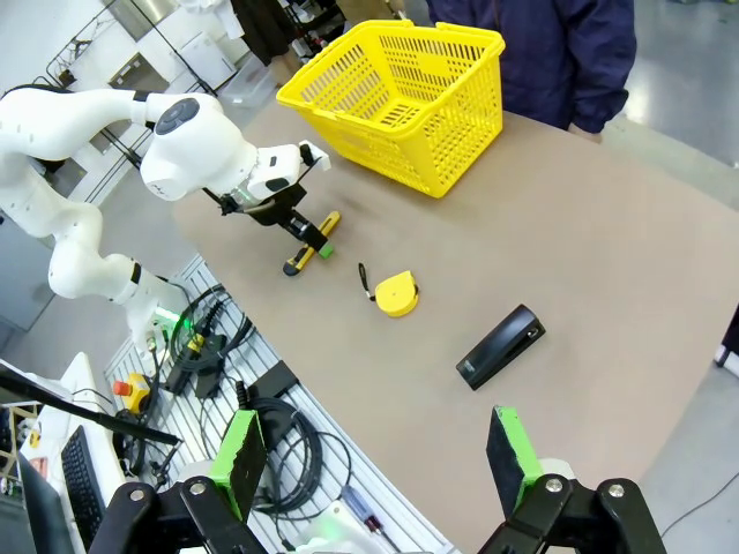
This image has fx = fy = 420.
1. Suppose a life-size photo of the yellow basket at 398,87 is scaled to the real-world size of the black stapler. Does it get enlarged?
no
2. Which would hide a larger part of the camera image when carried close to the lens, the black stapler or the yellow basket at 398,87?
the yellow basket
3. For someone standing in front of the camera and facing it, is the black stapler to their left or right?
left
